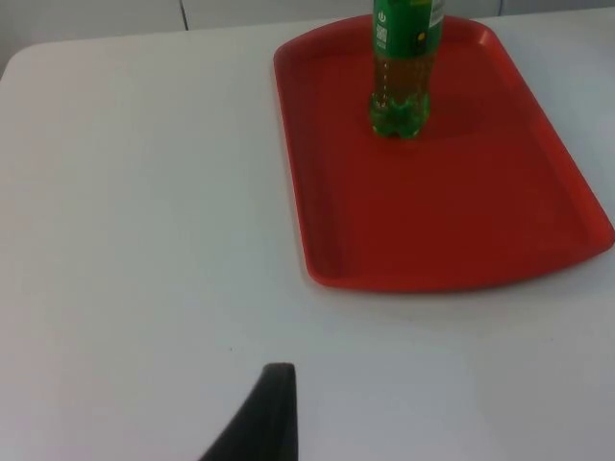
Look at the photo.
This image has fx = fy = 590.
### Judging from the image, how far is pixel (532, 303) from pixel (577, 321)?
A: 7.0 centimeters
B: 3.3 centimeters
B

### What depth would a depth sensor at the camera report for the tray located at (451, 222)?
A: 103.3 centimeters
B: 51.3 centimeters
B

### I'm trying to figure out if pixel (269, 436) or pixel (119, 204) is closer to the camera. Which?
A: pixel (119, 204)
B: pixel (269, 436)
B

### depth of pixel (577, 321)
A: 20.6 centimeters
B: 45.0 centimeters
C: 14.0 centimeters
D: 30.5 centimeters
B

